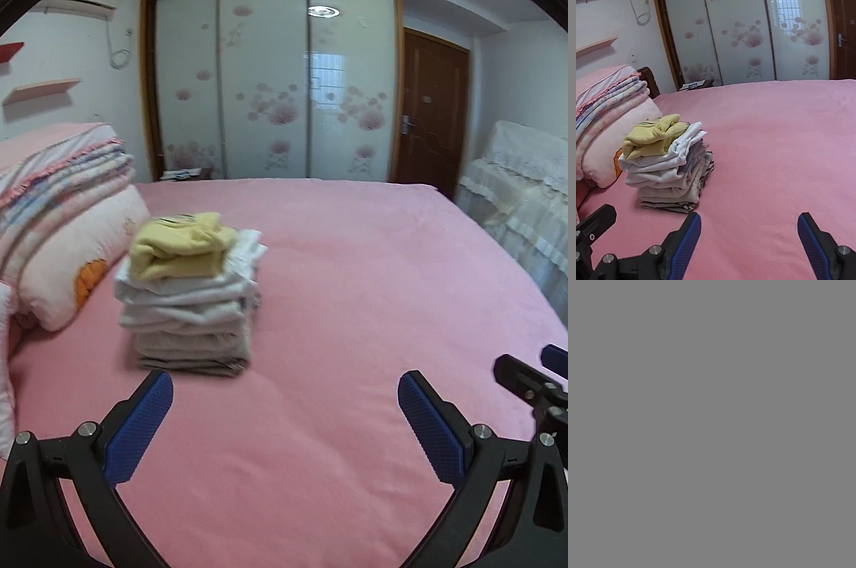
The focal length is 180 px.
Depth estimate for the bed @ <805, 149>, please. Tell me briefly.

Its depth is about 589 millimetres.

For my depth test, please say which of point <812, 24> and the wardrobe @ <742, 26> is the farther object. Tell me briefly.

the wardrobe @ <742, 26>

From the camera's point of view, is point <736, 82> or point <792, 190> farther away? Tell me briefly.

The more distant is point <736, 82>.

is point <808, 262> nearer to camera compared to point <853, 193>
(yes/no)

Yes.

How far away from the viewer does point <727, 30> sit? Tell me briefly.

Depth: 1919 millimetres.

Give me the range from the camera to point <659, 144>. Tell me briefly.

Estimated at 456 millimetres.

